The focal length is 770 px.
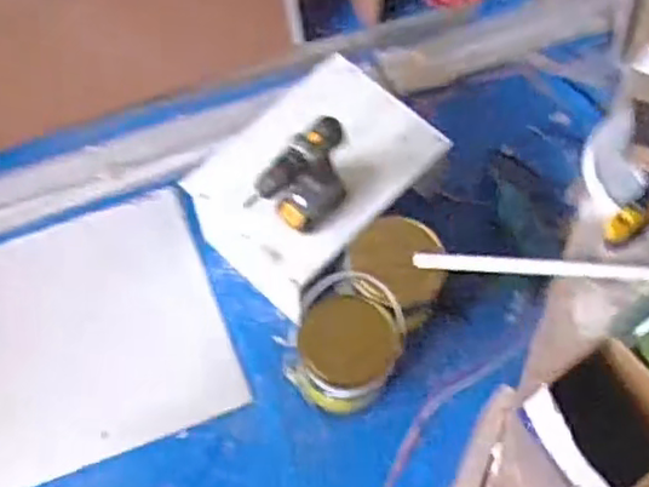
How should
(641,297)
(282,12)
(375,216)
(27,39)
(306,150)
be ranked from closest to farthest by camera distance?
(641,297), (306,150), (375,216), (27,39), (282,12)

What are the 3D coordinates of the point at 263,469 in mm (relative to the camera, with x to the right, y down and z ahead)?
(-108, 400, 1360)

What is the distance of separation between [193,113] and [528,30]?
766 millimetres

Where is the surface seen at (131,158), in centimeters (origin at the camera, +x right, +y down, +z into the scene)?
(-37.7, -16.7, 150.5)

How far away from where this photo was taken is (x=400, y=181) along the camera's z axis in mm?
1361

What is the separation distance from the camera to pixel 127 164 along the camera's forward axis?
1504mm

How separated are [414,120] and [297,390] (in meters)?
0.535

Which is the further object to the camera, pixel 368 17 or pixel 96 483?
pixel 368 17

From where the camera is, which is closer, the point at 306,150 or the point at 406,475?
the point at 306,150

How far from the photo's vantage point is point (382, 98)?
1.434 metres

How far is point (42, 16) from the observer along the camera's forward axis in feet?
4.778

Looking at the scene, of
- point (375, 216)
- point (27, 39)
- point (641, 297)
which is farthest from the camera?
point (27, 39)

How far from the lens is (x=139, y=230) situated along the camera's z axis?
1.483m

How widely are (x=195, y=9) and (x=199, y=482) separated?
923 mm

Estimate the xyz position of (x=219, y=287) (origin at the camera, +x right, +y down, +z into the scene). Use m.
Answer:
(-0.198, 0.084, 1.454)

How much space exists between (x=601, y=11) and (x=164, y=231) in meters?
1.071

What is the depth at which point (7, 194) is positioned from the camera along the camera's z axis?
58.95 inches

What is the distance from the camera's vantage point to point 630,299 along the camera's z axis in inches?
33.73

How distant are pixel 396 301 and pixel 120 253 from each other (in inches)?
22.11

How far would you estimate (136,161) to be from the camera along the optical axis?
1.506 m

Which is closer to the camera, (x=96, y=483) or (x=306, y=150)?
(x=306, y=150)

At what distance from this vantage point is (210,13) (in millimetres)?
1584

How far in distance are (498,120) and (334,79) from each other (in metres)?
0.395
